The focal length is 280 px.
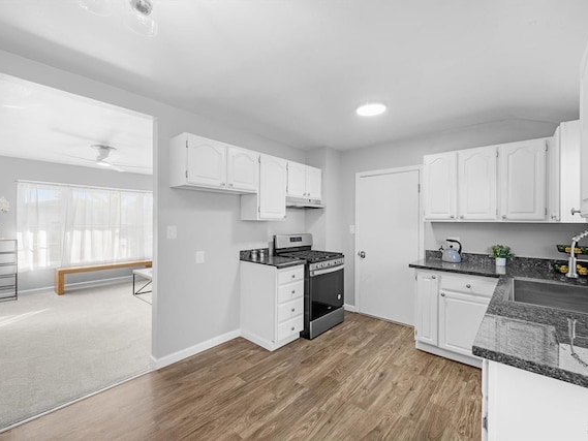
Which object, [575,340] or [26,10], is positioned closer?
[575,340]

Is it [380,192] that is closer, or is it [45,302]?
[380,192]

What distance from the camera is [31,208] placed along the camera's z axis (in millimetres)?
5118

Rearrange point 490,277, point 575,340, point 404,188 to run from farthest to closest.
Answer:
point 404,188 > point 490,277 > point 575,340

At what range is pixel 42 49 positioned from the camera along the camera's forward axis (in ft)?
5.91

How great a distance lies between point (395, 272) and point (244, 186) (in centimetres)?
233

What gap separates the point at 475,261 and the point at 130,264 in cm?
613

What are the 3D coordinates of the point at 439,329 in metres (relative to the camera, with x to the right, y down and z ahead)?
(1.44, 1.08, 2.73)

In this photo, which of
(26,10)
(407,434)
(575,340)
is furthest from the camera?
(407,434)

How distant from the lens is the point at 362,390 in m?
2.26

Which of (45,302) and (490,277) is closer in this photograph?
(490,277)

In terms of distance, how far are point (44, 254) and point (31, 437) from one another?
4730mm

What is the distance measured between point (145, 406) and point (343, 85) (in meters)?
2.94

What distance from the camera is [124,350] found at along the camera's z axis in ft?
9.61

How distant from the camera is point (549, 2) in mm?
1387

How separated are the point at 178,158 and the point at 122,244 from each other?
471 centimetres

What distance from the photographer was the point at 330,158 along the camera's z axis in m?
4.20

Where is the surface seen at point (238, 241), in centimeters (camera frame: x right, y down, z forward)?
(-68, 25, 335)

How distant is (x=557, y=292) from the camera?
6.82 ft

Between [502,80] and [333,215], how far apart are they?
255 cm

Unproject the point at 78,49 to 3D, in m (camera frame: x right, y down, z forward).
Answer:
(-1.41, -1.12, 1.80)

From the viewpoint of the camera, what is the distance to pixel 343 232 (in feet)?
14.2

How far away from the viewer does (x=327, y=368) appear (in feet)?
8.53
